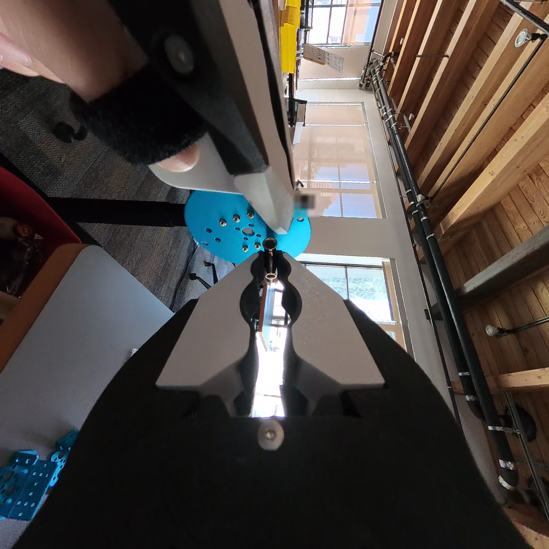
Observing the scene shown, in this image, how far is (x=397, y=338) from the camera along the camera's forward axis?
3743 millimetres

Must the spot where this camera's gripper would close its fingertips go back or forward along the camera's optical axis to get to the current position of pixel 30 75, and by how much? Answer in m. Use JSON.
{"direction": "back", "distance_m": 0.068}

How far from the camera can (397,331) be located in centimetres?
377.0

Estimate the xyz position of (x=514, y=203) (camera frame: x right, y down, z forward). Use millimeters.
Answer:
(2794, -826, 2678)

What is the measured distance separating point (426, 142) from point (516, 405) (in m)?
4.65

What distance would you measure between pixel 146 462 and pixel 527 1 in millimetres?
4427

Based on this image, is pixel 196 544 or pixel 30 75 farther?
pixel 30 75

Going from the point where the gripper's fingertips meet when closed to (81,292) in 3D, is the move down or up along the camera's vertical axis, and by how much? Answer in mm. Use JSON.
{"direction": "down", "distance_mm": 35}

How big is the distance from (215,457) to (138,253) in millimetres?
1610

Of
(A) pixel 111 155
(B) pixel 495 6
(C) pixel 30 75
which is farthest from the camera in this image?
(B) pixel 495 6

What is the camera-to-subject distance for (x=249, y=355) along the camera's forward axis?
7.2cm

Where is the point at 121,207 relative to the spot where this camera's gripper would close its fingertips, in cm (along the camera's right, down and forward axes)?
(-53.1, -22.1, 64.8)

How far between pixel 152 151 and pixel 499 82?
4589mm

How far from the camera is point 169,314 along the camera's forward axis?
478mm

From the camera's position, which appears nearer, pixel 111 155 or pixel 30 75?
pixel 30 75

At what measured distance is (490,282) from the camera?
258.5cm

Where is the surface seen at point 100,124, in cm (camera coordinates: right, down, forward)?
(-5.0, -4.3, 6.6)

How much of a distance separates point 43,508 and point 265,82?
0.385ft

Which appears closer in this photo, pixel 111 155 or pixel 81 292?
pixel 81 292

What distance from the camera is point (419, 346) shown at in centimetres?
344.2

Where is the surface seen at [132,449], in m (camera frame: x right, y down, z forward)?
(-0.030, 0.037, 0.048)

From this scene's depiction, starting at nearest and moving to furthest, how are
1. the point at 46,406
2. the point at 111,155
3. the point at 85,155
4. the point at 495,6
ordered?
1. the point at 46,406
2. the point at 85,155
3. the point at 111,155
4. the point at 495,6

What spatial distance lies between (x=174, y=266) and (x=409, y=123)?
19.109ft

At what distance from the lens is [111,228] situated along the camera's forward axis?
3.930ft

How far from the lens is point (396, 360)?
71 millimetres

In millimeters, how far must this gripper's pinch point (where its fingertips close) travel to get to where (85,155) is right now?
1313

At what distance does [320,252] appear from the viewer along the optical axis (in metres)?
4.34
